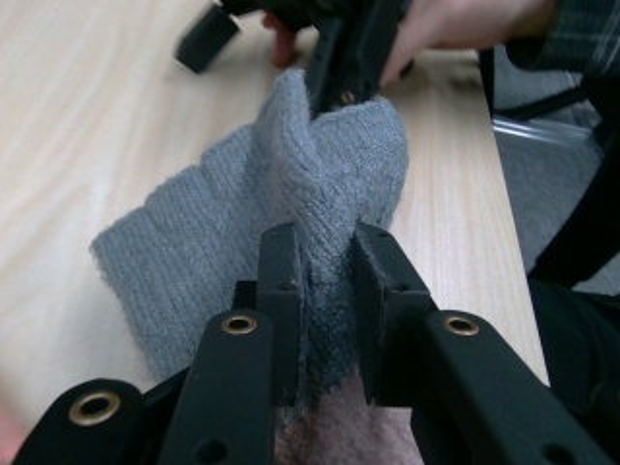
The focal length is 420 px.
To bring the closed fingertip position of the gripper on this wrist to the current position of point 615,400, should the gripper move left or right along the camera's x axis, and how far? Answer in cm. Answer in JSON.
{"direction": "right", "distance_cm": 3.8}

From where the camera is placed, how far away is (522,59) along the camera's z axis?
26.7 centimetres

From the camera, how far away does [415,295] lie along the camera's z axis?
0.079m

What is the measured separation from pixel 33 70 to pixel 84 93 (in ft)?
0.119

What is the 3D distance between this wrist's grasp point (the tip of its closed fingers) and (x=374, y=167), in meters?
0.039

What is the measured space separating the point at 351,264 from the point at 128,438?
0.219ft

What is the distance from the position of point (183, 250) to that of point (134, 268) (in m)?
0.015

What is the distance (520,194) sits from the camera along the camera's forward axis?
1237mm

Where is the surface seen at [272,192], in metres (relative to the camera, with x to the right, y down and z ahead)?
(-0.012, -0.013, 0.134)

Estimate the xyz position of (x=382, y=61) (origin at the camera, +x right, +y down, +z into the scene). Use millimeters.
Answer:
(36, -85, 209)

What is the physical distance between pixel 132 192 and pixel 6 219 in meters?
0.059

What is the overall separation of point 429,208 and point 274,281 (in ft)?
0.600

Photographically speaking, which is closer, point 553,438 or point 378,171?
point 553,438

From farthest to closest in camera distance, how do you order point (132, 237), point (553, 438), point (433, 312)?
point (132, 237), point (433, 312), point (553, 438)

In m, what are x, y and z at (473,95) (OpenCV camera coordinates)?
(0.118, -0.099, 0.310)

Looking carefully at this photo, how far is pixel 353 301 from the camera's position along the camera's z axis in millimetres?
102

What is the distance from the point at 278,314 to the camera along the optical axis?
0.078 meters

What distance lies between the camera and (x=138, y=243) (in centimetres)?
12.8

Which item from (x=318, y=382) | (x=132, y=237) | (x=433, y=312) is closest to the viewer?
(x=433, y=312)

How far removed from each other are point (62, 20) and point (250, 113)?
148 millimetres

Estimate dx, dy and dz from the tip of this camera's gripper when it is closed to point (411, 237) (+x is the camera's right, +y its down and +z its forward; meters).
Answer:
(0.052, -0.005, 0.119)

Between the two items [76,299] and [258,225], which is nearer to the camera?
[258,225]

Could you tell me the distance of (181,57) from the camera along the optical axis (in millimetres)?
254

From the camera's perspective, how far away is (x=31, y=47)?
256mm

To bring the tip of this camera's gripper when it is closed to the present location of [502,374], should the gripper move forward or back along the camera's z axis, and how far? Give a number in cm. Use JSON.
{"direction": "back", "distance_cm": 5.3}

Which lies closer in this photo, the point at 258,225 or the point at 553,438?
the point at 553,438

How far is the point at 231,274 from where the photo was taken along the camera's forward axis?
124mm
